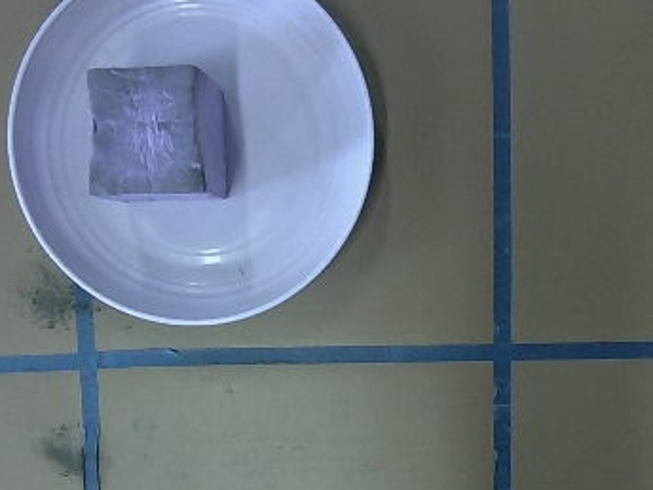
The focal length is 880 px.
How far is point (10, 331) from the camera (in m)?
0.512
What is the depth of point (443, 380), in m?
0.505
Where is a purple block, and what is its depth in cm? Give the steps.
Location: (150, 130)
Endpoints: (156, 67), (159, 194)
Size in the image = sqrt((159 - 156)**2 + (194 - 67)**2) = 127 px
True size ~ 6.2 cm
Distance from the camera = focal length * true size / size in the image = 880 * 6.2 / 127 = 43.0 cm
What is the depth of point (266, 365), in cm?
50.8
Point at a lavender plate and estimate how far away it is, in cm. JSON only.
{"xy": [298, 175], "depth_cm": 49.4}
